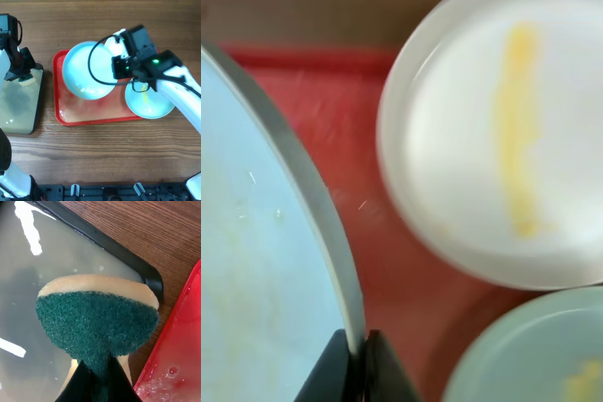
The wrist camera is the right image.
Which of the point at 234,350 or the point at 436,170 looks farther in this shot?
the point at 436,170

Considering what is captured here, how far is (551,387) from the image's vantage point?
0.248 metres

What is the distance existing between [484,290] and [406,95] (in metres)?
0.136

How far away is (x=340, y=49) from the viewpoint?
298 mm

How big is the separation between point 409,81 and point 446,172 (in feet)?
0.211

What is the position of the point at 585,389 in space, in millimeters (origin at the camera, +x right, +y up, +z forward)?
(107, -111, 246)

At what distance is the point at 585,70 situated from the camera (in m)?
0.262

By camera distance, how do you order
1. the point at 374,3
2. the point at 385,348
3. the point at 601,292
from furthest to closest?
the point at 374,3 > the point at 601,292 > the point at 385,348

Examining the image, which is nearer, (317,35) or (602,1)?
(602,1)

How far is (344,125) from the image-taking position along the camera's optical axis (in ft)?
0.936

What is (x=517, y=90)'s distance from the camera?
267mm

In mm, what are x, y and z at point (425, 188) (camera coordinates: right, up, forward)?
(15, 8, 271)

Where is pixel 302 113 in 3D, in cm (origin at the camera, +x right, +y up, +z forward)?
(-7.4, 6.5, 29.0)

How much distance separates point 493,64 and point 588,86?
6.0 centimetres

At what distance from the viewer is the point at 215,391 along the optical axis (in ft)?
0.438

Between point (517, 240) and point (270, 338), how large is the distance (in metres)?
0.182

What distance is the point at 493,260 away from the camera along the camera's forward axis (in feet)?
0.853

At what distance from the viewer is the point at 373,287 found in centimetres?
26.6

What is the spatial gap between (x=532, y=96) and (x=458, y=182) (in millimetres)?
72

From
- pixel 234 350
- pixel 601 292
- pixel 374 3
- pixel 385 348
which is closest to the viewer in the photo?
pixel 385 348

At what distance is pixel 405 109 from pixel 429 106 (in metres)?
0.016

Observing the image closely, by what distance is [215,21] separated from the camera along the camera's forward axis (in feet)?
1.033

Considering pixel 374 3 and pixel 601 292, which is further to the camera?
pixel 374 3
